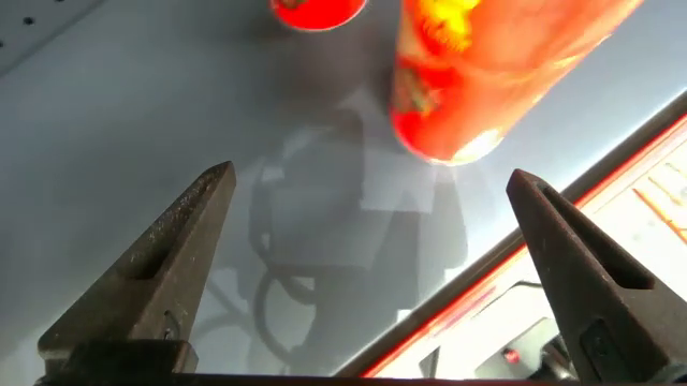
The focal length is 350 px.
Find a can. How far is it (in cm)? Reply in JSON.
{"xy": [306, 15], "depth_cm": 21.1}
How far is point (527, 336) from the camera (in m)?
0.884
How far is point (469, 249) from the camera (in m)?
0.193
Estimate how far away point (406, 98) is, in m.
0.159
